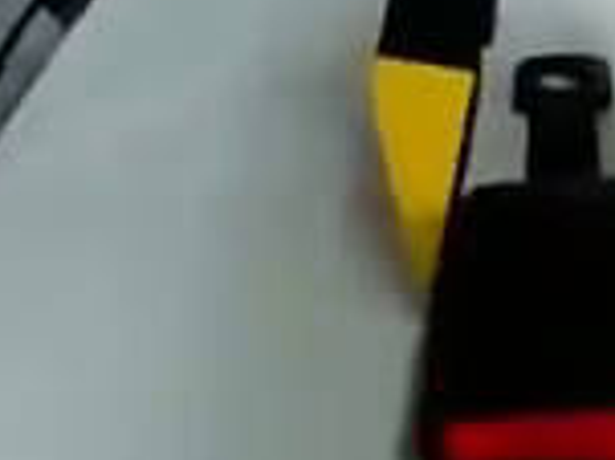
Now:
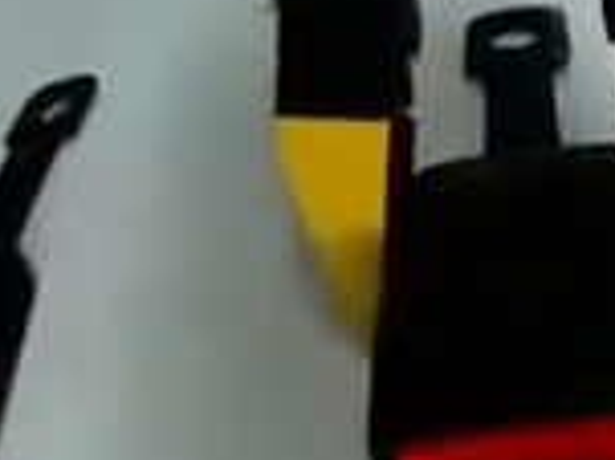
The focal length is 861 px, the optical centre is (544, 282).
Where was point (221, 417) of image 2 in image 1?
out of view
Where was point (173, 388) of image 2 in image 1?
out of view
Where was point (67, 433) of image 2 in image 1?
out of view
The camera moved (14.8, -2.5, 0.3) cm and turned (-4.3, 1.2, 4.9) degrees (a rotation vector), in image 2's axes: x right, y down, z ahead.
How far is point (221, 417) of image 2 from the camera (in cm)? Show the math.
In image 1: out of view, so can't triangulate
Depth ≈ 16.4 cm
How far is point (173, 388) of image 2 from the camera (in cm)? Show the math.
In image 1: out of view, so can't triangulate
Depth ≈ 16.9 cm
